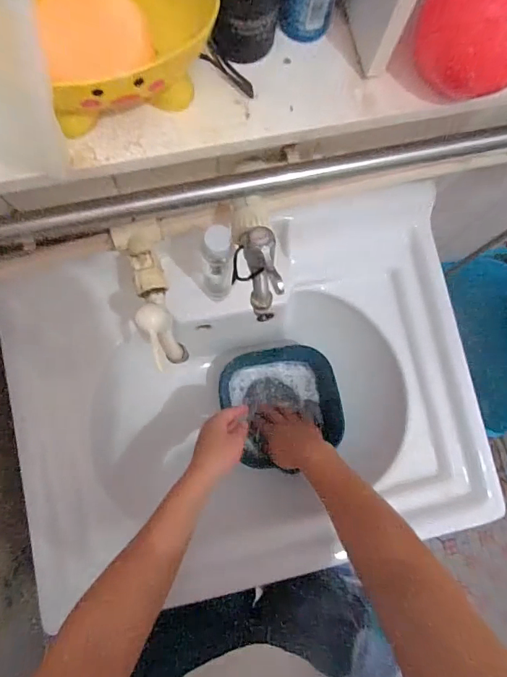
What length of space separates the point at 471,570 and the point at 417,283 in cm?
120.6

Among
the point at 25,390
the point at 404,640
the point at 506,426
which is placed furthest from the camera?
the point at 506,426

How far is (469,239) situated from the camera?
0.836 m

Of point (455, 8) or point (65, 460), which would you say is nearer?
point (455, 8)

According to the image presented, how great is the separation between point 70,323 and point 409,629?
1.644ft

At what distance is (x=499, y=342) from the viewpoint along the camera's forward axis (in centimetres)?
112.0

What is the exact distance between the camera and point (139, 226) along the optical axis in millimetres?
461

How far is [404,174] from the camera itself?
51.4cm

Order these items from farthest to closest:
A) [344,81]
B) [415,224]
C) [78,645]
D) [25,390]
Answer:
[415,224], [25,390], [78,645], [344,81]

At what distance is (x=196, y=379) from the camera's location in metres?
0.681

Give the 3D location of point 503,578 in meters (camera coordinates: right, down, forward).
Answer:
(0.840, 0.808, 1.350)

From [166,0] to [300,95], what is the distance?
0.294ft

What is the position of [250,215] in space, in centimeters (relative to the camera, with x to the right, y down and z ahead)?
(-0.3, -11.9, 40.3)

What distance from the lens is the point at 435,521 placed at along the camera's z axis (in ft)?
1.850

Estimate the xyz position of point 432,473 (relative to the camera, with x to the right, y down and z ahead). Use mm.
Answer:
(251, 189, 569)

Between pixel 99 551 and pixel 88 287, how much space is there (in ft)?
1.106

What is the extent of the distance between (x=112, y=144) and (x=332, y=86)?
0.142 m

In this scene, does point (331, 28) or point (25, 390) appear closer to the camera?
point (331, 28)

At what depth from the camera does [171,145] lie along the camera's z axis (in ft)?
0.831

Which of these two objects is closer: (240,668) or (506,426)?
(240,668)

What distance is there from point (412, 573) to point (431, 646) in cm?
5.5

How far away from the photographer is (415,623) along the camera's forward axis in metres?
0.350

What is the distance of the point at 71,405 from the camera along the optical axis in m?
0.537
